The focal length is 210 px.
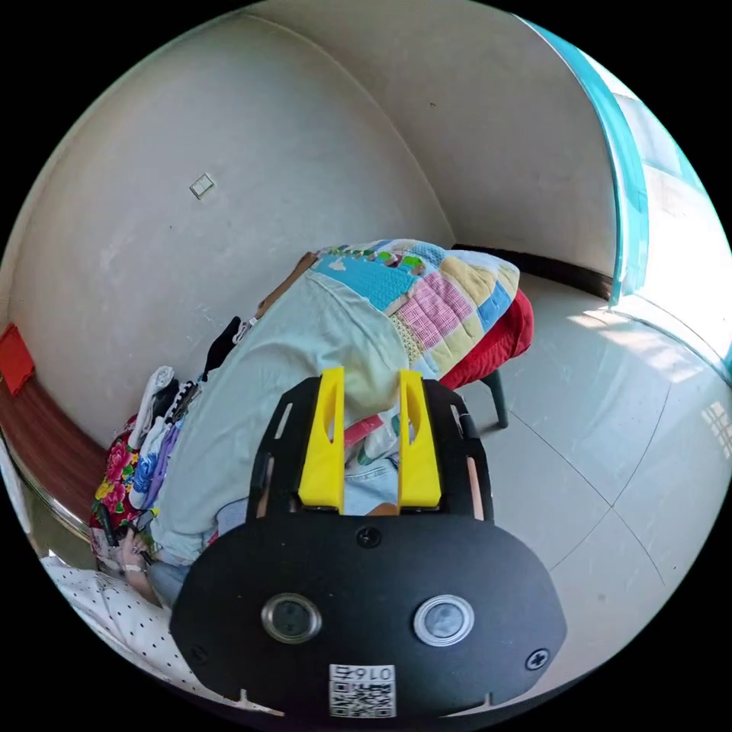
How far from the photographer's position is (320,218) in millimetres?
1203

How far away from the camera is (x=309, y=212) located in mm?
1156

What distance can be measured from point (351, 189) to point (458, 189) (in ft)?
2.69

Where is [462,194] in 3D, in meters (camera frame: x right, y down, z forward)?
(0.719, -1.359, 1.213)

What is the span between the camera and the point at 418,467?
0.222ft

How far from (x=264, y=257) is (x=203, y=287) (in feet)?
1.50

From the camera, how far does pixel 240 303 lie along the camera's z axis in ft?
4.16

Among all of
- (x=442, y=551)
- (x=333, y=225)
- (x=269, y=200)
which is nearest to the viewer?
(x=442, y=551)

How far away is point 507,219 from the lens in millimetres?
1117

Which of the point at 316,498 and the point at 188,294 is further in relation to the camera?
the point at 188,294

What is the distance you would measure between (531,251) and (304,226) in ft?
5.37

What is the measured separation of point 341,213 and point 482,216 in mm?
1078

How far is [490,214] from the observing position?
1196 mm

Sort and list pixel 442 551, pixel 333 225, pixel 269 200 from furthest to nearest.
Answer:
1. pixel 333 225
2. pixel 269 200
3. pixel 442 551

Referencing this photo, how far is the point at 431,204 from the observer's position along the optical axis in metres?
1.43

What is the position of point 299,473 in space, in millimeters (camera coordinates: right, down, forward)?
(-23, 34, 66)

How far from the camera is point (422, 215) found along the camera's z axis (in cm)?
145.5

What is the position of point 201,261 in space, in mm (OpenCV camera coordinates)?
(-1068, -702, 1019)

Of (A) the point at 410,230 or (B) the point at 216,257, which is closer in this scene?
(B) the point at 216,257

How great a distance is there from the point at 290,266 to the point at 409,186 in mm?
1130

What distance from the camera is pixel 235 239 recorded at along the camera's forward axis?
3.446 feet

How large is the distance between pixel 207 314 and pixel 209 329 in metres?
0.11

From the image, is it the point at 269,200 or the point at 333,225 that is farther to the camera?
the point at 333,225
